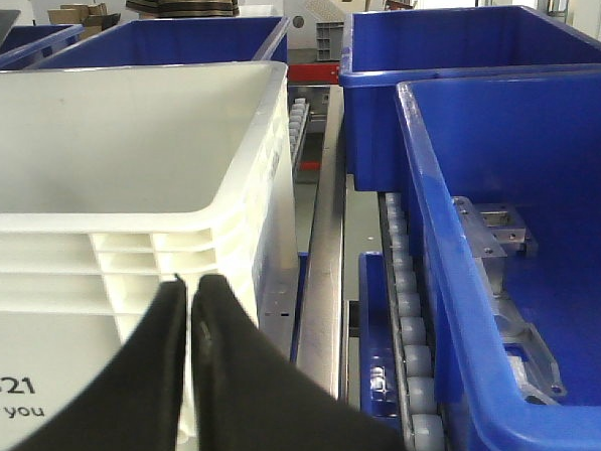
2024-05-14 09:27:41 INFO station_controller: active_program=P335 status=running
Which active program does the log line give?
The log line gives the active program as P335.
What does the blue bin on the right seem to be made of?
It seems to be made of smooth, hard plastic.
is the metal bracket at (x=498, y=230) further away than 0.9 m from cam
no
Would you say the spot at (x=397, y=341) lies more than 1 m from where the camera is?
no
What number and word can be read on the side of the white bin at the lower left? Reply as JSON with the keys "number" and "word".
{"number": "21", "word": "you"}
Roughly how far is the spot at (x=397, y=341) from the metal bracket at (x=498, y=230) in the actual scene? Use a full sentence.
The spot at (x=397, y=341) and the metal bracket at (x=498, y=230) sit about 0.19 m from each other.
Looking at this photo, would you say the spot at (x=177, y=418) is nearer to the camera than the spot at (x=373, y=89)?
yes
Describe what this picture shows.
A dark gripper reaches in from the bottom of the view, between a white bin on the left and a blue bin on the right, with metal rails and rollers between them and more blue bins behind.
